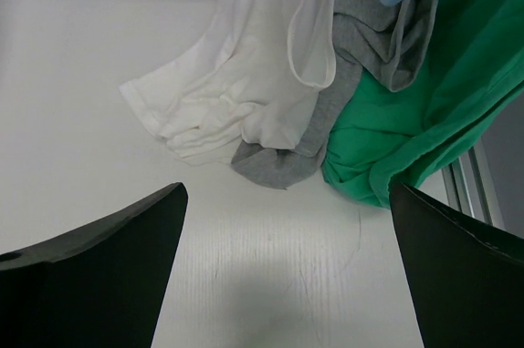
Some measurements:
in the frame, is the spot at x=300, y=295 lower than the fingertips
Yes.
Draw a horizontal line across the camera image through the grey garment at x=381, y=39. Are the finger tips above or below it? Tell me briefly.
The finger tips appear below the grey garment at x=381, y=39 in the camera image.
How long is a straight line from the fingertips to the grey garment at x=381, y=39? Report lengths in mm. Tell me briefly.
The distance separating the grey garment at x=381, y=39 from the fingertips is 286mm.
